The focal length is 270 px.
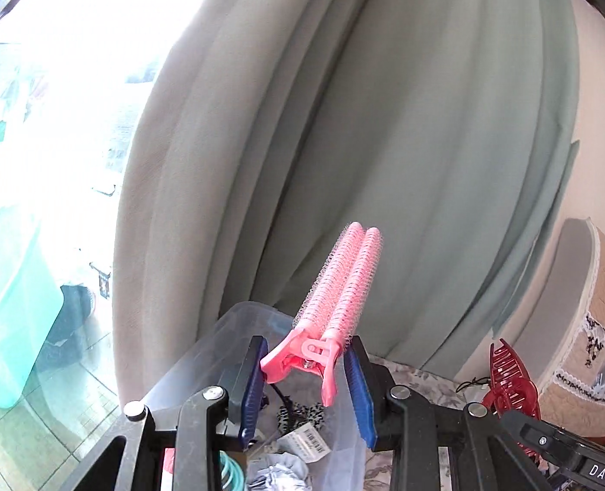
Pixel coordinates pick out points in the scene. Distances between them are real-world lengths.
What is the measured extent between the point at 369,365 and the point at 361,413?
0.021 m

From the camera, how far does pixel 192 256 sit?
218 millimetres

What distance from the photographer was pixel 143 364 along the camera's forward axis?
0.227m

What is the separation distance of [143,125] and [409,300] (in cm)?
56.9

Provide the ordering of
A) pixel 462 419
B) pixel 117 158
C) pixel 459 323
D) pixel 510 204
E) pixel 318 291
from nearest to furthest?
pixel 462 419 → pixel 318 291 → pixel 510 204 → pixel 459 323 → pixel 117 158

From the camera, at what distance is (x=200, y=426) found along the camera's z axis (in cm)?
5.6

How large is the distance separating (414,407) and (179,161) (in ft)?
0.713

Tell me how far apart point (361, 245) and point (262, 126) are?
186 millimetres

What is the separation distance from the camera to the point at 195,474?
0.129 ft

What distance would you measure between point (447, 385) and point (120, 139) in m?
1.411

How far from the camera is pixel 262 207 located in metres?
0.494

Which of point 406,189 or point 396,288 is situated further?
point 396,288

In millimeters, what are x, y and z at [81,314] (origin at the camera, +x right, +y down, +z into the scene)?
(-991, 271, 848)

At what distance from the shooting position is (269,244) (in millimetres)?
559

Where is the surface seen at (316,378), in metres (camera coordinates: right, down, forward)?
(0.028, 0.269, 0.490)

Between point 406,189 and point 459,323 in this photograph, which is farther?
point 459,323

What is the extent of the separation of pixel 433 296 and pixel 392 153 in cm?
31.0

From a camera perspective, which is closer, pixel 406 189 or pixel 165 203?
pixel 165 203

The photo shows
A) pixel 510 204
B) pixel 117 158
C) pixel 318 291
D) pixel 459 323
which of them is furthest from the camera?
pixel 117 158

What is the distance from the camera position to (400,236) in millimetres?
491

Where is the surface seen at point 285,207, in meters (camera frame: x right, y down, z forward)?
(-0.035, -0.077, 0.532)

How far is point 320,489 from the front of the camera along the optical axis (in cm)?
18.9

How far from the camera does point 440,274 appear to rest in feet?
1.656
